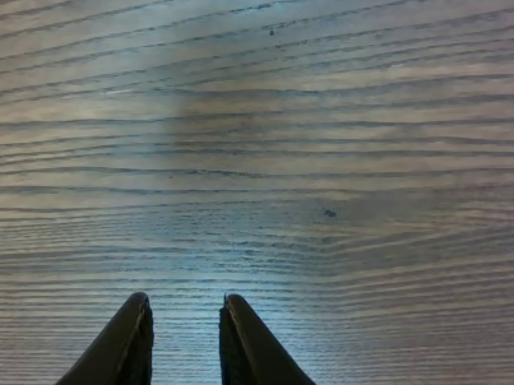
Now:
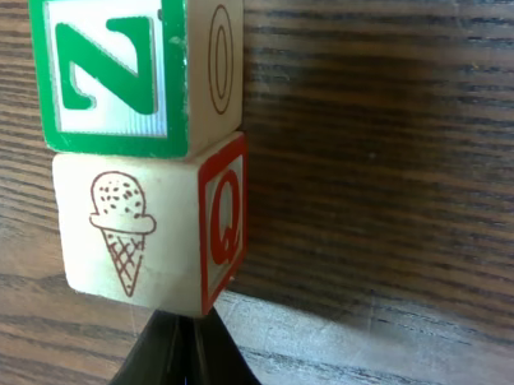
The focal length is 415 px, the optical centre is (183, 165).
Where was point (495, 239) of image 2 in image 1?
out of view
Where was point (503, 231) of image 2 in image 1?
out of view
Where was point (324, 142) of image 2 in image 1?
out of view
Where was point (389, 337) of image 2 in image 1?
out of view
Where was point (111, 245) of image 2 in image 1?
out of view
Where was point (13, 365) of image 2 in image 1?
out of view
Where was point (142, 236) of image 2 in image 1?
out of view
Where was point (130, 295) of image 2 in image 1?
out of view
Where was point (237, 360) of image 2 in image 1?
on the gripper
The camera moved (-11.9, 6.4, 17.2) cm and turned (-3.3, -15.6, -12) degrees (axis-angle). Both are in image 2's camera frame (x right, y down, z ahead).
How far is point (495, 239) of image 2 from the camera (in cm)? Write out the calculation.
In image 1: out of view, so can't triangulate
Depth ≈ 7.8 cm
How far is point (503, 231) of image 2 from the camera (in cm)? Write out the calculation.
In image 1: out of view, so can't triangulate
Depth ≈ 7.7 cm
